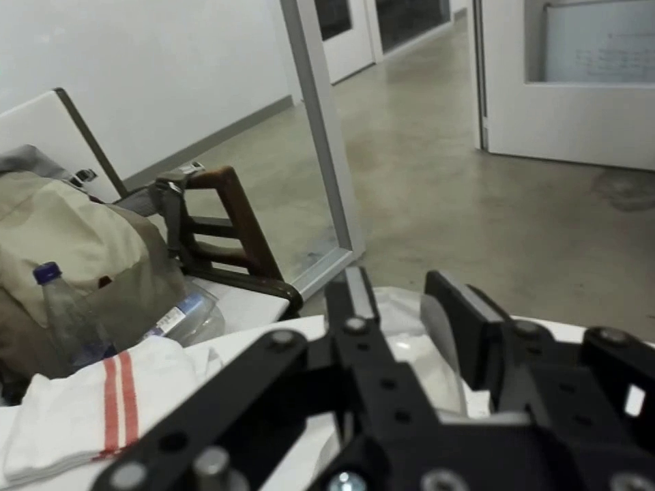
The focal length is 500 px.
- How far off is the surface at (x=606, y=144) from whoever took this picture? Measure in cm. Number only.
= 210.6
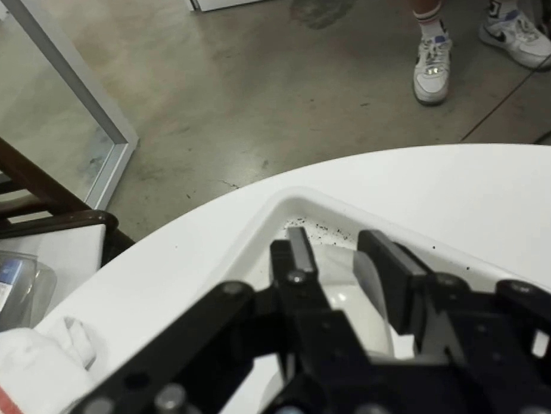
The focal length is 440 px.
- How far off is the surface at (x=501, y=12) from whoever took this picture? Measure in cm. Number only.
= 145.2
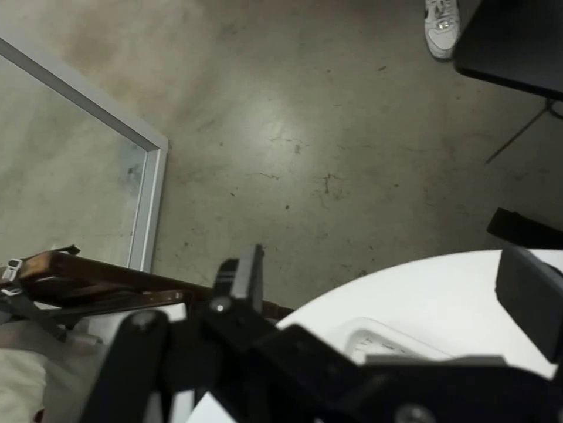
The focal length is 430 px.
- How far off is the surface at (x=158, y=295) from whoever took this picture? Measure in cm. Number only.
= 82.8
